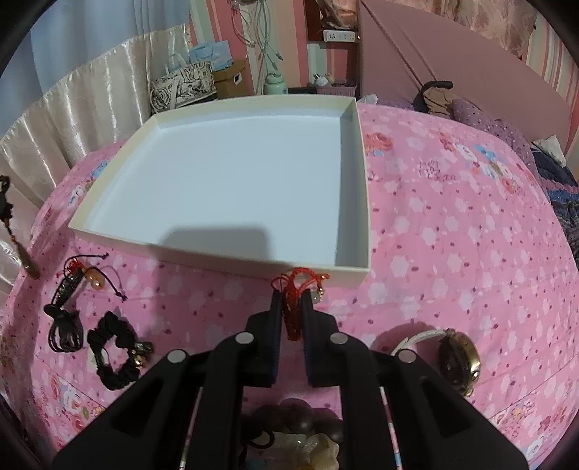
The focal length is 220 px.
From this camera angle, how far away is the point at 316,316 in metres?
0.094

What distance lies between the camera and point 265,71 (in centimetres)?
88.4

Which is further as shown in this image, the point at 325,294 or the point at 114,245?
the point at 114,245

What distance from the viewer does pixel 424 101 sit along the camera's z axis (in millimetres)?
733

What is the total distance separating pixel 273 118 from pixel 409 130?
186 millimetres

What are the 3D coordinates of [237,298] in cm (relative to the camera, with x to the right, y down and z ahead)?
(-3.8, 4.5, 15.5)

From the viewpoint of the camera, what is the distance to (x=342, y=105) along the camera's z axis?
254 mm

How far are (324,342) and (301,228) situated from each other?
0.372 feet

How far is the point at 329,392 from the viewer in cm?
11.5

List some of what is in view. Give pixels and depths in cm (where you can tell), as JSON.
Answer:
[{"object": "wristwatch", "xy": [460, 358], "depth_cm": 8.8}, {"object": "bedspread", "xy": [452, 235], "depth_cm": 15.8}, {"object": "tray", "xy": [356, 181]}]

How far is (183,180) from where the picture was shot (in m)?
0.230

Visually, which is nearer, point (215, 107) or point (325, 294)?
point (325, 294)

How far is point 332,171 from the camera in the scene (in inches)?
8.43

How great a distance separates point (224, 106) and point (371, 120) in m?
0.212

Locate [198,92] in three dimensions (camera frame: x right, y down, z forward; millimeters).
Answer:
(-323, -516, 620)

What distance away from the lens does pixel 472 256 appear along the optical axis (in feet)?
0.476

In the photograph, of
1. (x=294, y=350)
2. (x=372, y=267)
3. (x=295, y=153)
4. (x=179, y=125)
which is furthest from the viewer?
(x=179, y=125)

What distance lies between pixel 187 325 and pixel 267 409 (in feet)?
0.274
